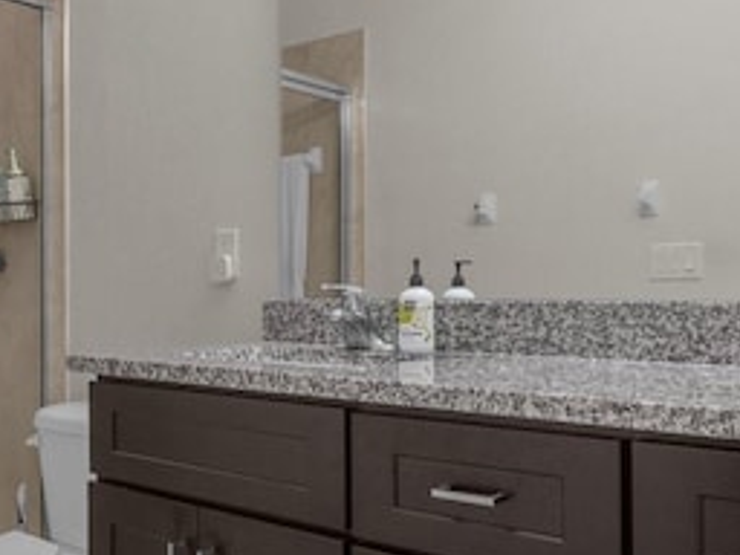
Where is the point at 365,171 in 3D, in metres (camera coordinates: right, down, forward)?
(-0.01, -0.22, 1.91)

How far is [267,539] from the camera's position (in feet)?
4.32

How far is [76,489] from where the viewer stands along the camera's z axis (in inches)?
86.0

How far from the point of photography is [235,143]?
217 cm

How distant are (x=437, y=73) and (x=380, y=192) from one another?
26 cm

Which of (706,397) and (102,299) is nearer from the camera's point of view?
(706,397)

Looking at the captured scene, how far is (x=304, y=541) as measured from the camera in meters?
1.27

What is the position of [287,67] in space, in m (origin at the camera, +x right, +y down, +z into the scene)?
(-0.19, -0.46, 2.05)

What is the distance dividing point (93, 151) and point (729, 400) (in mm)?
1922

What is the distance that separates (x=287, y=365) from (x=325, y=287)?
20.8 inches

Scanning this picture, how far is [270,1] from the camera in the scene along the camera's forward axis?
6.89 ft

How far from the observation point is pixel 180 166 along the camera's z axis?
7.47 feet

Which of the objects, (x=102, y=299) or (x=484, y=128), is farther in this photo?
(x=102, y=299)

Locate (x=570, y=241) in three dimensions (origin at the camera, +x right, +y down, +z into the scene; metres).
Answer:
(0.34, -0.06, 1.64)

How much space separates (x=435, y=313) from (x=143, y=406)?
0.58m

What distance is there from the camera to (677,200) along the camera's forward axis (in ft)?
5.04

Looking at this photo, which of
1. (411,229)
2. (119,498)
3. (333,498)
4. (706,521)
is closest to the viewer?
(706,521)

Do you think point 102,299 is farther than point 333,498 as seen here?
Yes

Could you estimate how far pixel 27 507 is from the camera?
8.33 feet

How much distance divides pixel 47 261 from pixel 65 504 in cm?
74

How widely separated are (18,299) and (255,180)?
0.94 meters

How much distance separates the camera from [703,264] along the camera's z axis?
1.50 meters

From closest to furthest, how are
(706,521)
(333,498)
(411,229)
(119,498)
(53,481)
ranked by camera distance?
(706,521), (333,498), (119,498), (411,229), (53,481)
